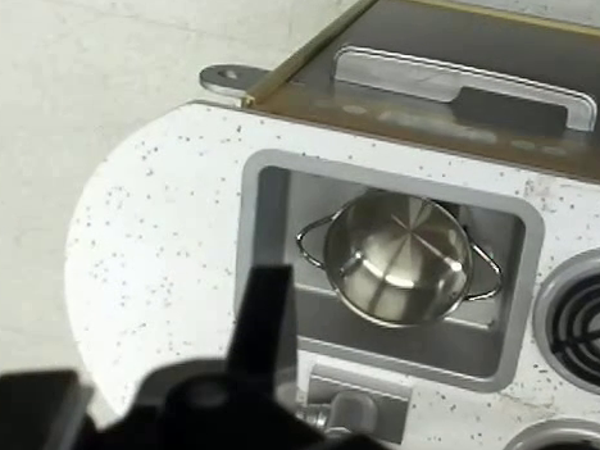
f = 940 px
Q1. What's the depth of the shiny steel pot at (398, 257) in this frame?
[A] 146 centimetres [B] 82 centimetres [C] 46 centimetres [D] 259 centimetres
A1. [B] 82 centimetres

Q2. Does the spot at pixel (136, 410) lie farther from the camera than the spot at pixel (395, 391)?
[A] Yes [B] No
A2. [B] No

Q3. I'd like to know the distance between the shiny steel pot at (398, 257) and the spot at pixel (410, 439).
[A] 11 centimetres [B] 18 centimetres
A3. [B] 18 centimetres

